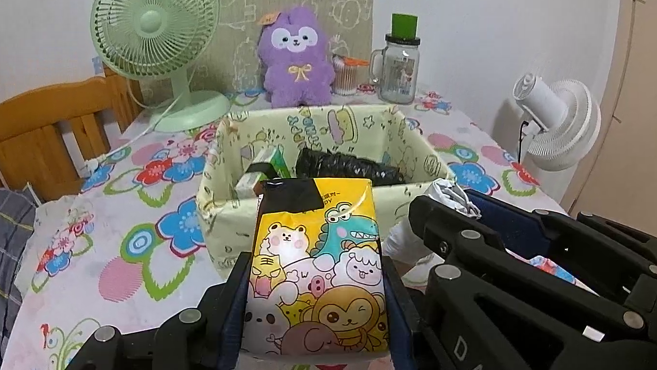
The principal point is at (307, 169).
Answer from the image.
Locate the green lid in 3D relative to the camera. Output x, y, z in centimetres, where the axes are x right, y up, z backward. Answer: (17.6, 30.7, -49.2)
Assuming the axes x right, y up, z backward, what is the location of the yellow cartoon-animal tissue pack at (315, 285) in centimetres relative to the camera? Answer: (0.1, -3.4, -9.5)
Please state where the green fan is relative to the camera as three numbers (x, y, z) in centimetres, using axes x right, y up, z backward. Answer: (-22.9, 24.8, -33.5)
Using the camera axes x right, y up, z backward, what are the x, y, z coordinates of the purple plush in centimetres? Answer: (-4.0, 25.7, -52.0)
